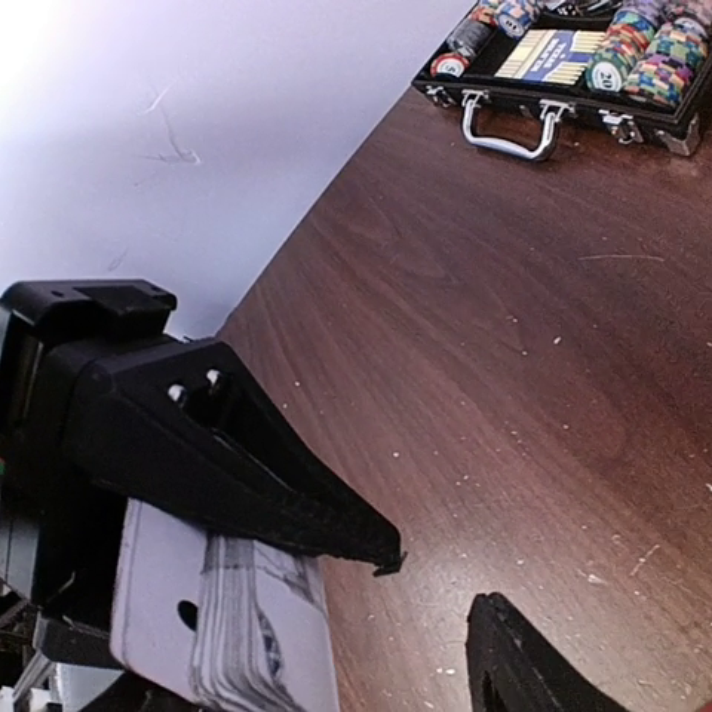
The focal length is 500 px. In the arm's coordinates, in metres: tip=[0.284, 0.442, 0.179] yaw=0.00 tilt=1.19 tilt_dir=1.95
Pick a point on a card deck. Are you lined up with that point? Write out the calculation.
Card deck: at (251, 623)
Spot straight below the gripper: (347, 622)
Error right in the picture ≈ 0.003 m
Error up in the picture ≈ -0.003 m
Picture right, in the arm's axes = (cos(yaw), sin(yaw)) = (cos(0.00), sin(0.00)) = (1.000, 0.000)
Picture up, in the arm's axes = (-sin(yaw), cos(yaw)) = (0.000, 1.000)
Move = error right · picture right + error up · picture up = 0.003 · (1.000, 0.000) + (-0.003) · (0.000, 1.000) = (0.003, -0.003) m
Goal = tip + move = (0.284, 0.442) + (0.003, -0.003) = (0.287, 0.439) m
Length of the move = √(0.003² + (-0.003)²) = 0.004 m
Lined up (within 0.02 m)? 0.004 < 0.02, so yes
